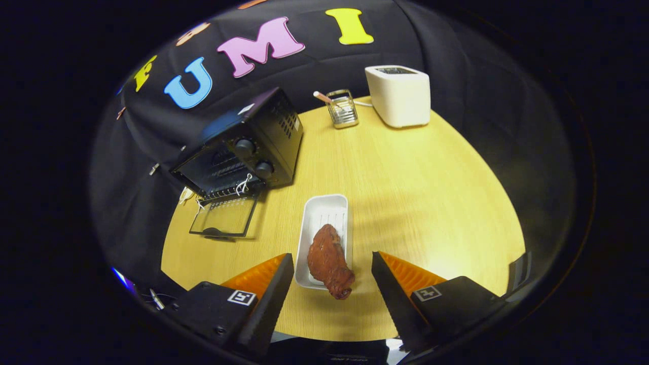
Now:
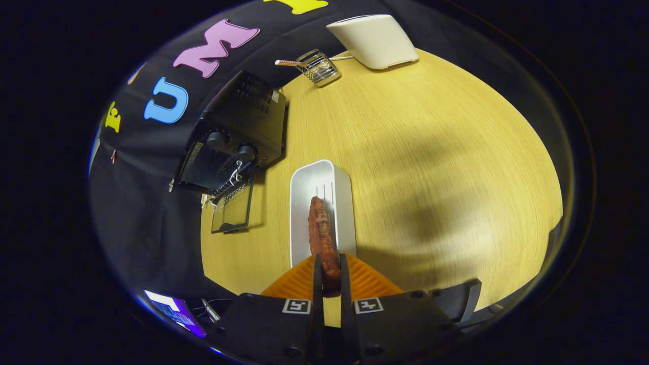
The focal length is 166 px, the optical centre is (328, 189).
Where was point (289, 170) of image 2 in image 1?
[296, 196]
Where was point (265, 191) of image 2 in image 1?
[264, 209]
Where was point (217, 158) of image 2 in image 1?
[218, 163]
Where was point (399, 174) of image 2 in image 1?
[394, 218]
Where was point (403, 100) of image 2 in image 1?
[407, 161]
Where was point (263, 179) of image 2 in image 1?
[265, 198]
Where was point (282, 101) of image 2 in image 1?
[300, 130]
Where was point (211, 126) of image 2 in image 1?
[247, 133]
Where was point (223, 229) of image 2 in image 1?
[207, 233]
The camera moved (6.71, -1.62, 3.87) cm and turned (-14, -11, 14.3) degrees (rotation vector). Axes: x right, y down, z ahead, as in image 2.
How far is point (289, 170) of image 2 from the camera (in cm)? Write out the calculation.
Match in image 1: (296, 196)
Lens distortion: small
With the camera's turn undone = (296, 196) rotated by (14, 11, -14.3) degrees = (325, 159)
Parallax in x = 325 − 289 = 36 px
Pixels from centre = 325 − 328 = -3 px
Depth = (focal length × move right − pixels from centre × move ahead) / parallax = (166 × 6.71 − (-3) × 3.87) / 36 = (1113.86 − (-11.61)) / 36 = 1125.47 / 36 = 31.3 cm
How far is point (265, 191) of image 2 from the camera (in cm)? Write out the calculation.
Match in image 1: (264, 209)
Lens distortion: small
With the camera's turn undone = (264, 209) rotated by (14, 11, -14.3) degrees = (300, 179)
Parallax in x = 300 − 265 = 35 px
Pixels from centre = 300 − 328 = -28 px
Depth = (focal length × move right − pixels from centre × move ahead) / parallax = (166 × 6.71 − (-28) × 3.87) / 35 = (1113.86 − (-108.36)) / 35 = 1222.22 / 35 = 34.9 cm
